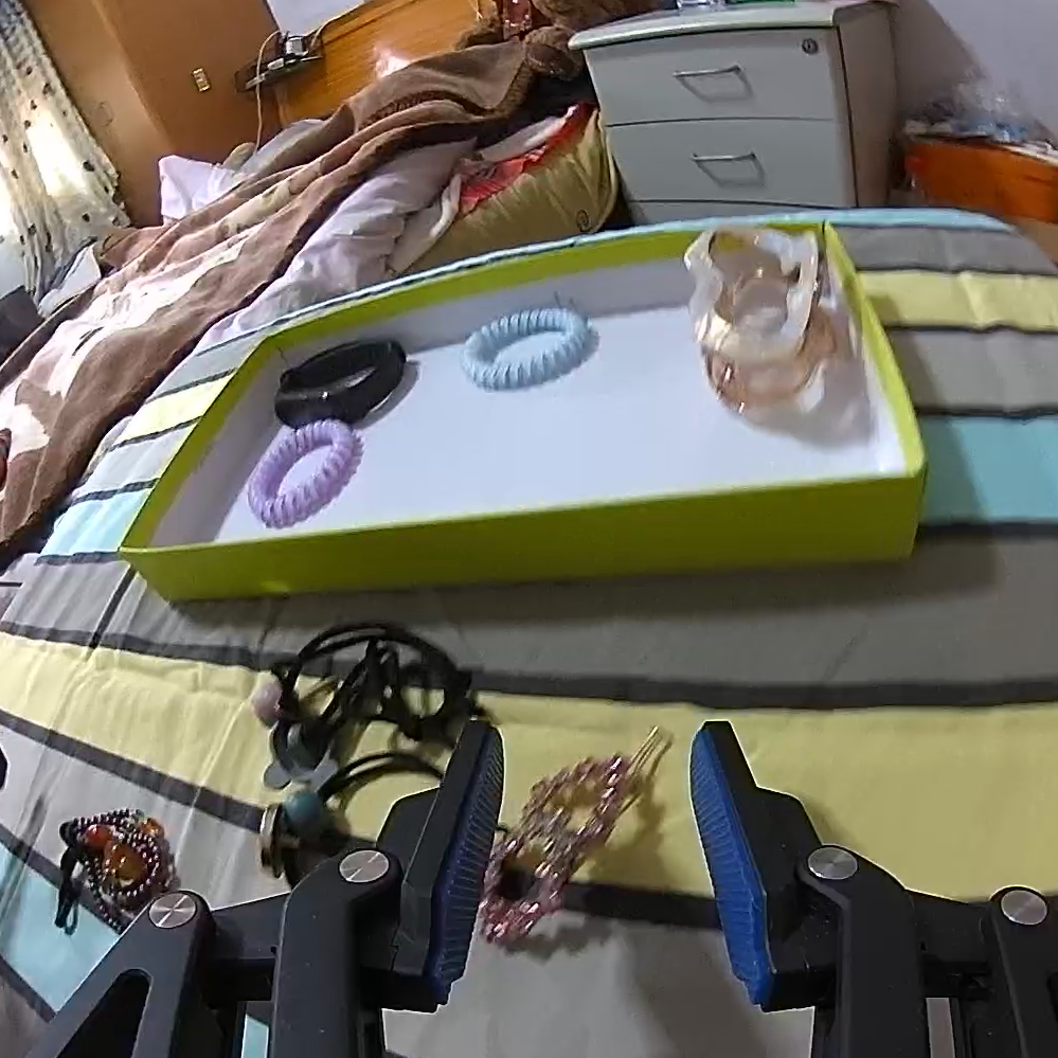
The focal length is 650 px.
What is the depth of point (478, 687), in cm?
17.1
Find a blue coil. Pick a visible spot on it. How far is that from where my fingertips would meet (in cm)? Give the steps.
Where the fingertips would meet: at (597, 758), depth ≈ 12.9 cm
Blue coil: at (529, 345), depth ≈ 26.9 cm
Ahead = object depth - fingertip depth = 26.9 - 12.9 = 14.0 cm
Right of the fingertips ≈ -2.8 cm
Down from the fingertips ≈ -13.7 cm
Distance = √(ahead² + right² + down²) = √(14.0² + (-2.8)² + (-13.7)²) = 19.8 cm
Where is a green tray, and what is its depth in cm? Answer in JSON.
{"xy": [534, 547], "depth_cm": 17.1}
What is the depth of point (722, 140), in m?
0.78
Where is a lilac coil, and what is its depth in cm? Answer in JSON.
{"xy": [306, 472], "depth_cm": 25.5}
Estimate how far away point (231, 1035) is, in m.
0.06
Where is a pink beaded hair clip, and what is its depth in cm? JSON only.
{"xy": [566, 832], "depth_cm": 13.7}
